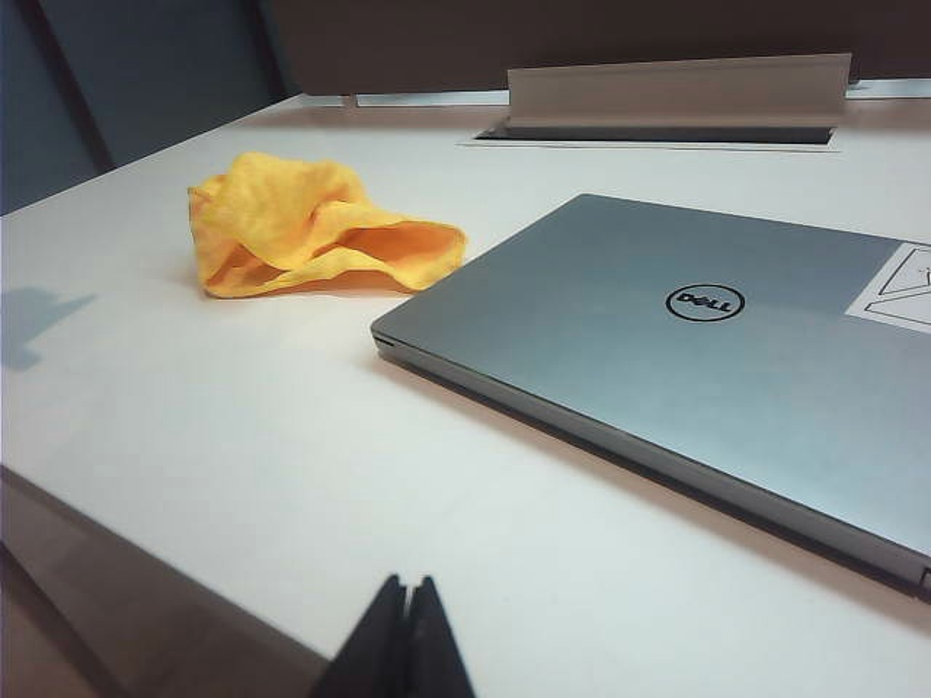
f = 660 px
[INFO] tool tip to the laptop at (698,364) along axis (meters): 0.208
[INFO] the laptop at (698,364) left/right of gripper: right
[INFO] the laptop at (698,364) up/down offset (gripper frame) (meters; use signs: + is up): -0.092
